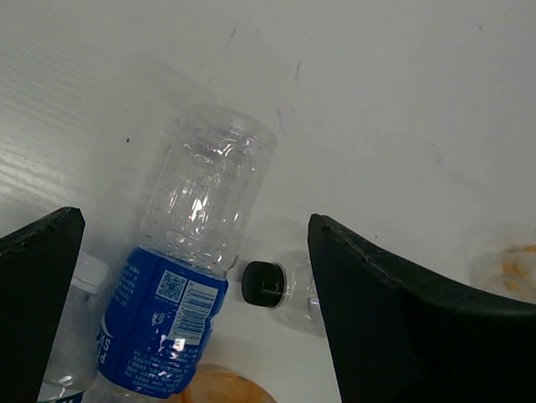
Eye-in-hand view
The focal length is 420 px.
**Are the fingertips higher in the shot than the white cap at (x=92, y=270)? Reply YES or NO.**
YES

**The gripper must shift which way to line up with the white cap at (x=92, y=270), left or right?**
left

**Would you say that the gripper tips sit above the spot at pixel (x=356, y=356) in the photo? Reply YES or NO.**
YES

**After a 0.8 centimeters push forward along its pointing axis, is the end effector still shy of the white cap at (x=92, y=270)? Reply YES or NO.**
YES

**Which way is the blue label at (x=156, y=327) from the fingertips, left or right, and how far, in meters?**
0.02 meters left

